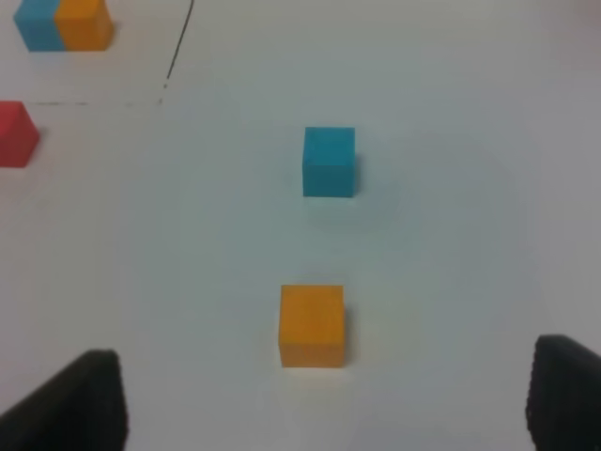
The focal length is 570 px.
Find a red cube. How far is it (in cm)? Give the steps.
Pixel: (17, 134)
Opposite edges: (19, 101), (19, 167)
Size in the image = 167 - 101 = 66 px
Physical size ≈ 4.7 cm
Distance = focal length × physical size / size in the image = 570 × 4.7 / 66 = 40.6 cm
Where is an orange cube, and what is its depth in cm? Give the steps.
Pixel: (312, 324)
Opposite edges: (312, 285), (312, 366)
Size in the image = 366 - 285 = 81 px
Physical size ≈ 4.7 cm
Distance = focal length × physical size / size in the image = 570 × 4.7 / 81 = 33.1 cm
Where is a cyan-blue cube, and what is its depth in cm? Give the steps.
Pixel: (329, 163)
Opposite edges: (329, 127), (329, 196)
Size in the image = 196 - 127 = 69 px
Physical size ≈ 4.9 cm
Distance = focal length × physical size / size in the image = 570 × 4.9 / 69 = 40.5 cm
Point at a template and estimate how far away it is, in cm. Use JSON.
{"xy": [66, 23], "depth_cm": 48.2}
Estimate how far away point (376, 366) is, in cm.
33.7
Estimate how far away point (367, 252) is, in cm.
38.6
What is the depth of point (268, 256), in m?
0.383
